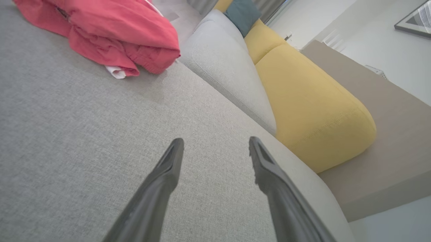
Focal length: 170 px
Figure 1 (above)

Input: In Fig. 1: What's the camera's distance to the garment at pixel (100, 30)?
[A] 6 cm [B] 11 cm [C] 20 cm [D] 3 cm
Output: [C] 20 cm
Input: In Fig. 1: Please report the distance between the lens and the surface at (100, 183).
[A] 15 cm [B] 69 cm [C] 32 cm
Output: [A] 15 cm
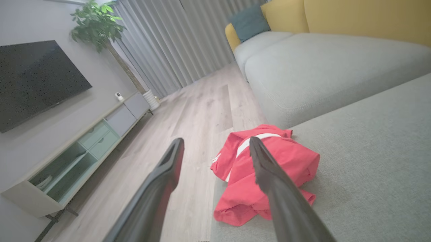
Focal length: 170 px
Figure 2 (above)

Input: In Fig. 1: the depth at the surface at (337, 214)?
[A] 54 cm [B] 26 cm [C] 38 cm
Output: [A] 54 cm
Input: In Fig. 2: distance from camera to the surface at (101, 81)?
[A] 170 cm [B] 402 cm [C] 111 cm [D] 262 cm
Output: [D] 262 cm
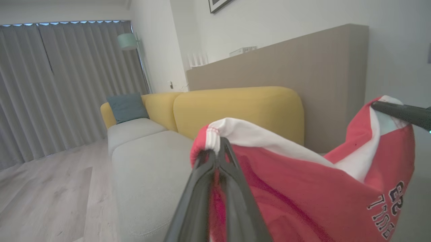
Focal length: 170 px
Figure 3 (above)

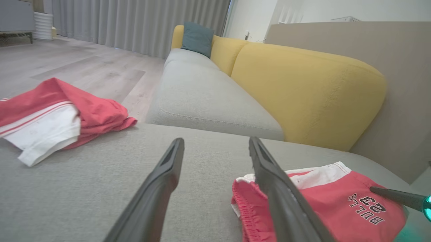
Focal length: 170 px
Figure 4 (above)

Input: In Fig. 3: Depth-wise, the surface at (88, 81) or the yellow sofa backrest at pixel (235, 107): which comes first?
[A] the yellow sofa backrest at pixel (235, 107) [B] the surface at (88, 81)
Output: [A] the yellow sofa backrest at pixel (235, 107)
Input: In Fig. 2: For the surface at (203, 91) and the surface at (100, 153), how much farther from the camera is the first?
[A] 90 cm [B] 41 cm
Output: [A] 90 cm
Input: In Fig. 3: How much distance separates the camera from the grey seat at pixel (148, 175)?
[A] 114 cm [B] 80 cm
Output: [B] 80 cm
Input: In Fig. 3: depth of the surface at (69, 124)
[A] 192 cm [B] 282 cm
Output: [B] 282 cm
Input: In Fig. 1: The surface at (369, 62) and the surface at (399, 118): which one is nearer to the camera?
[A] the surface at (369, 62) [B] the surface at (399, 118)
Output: [B] the surface at (399, 118)
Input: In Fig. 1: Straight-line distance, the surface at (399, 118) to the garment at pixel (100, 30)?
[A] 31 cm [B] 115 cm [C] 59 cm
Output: [B] 115 cm
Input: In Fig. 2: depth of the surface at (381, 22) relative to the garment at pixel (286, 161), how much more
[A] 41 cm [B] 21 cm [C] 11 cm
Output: [A] 41 cm
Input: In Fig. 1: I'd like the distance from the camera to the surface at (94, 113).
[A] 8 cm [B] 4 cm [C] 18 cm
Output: [C] 18 cm
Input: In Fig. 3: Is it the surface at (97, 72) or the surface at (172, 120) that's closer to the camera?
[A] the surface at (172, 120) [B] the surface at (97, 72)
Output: [A] the surface at (172, 120)
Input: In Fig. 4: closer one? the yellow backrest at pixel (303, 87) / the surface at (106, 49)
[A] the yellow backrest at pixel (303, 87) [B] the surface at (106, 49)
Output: [A] the yellow backrest at pixel (303, 87)
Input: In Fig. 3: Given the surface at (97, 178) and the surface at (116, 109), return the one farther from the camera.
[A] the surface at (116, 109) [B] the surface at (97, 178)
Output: [A] the surface at (116, 109)
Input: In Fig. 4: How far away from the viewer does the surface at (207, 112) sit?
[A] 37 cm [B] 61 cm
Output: [B] 61 cm
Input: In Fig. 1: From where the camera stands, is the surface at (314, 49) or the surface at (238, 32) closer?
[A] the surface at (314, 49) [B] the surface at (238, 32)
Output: [A] the surface at (314, 49)
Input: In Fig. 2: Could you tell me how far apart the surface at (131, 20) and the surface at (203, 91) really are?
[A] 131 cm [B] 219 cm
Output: [B] 219 cm
